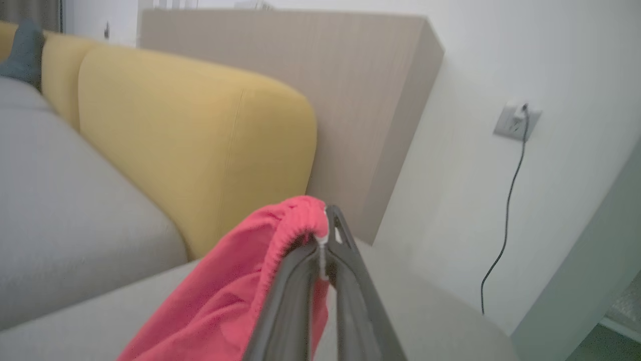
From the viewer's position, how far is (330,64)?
0.680 m

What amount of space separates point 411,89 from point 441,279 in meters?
0.600

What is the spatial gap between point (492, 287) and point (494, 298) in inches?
1.45

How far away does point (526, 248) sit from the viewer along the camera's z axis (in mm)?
639

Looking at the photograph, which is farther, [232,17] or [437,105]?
[232,17]

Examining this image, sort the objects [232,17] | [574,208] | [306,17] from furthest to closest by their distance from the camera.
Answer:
[232,17] → [306,17] → [574,208]

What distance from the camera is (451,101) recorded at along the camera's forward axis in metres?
0.700

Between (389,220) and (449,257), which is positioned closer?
(449,257)

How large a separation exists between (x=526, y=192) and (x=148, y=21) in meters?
1.794

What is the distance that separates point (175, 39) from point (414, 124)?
1141 mm

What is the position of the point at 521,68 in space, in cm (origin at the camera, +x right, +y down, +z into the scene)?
(50.6, -30.9, 59.5)

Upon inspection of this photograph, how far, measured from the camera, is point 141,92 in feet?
2.195

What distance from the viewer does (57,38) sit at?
1.331 meters

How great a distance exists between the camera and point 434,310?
0.429 meters

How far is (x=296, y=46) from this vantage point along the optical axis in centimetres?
73.5

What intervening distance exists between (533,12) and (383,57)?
38.1 cm

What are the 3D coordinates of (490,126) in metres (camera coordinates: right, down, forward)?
(0.460, -0.177, 0.653)

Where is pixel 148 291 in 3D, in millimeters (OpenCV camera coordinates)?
(-237, 137, 328)

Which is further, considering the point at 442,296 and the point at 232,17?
the point at 232,17

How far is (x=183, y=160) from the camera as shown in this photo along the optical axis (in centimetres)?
56.6

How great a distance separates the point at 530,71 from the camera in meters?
0.584

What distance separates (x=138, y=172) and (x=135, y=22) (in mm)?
1183

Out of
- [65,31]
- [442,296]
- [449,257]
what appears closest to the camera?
[442,296]
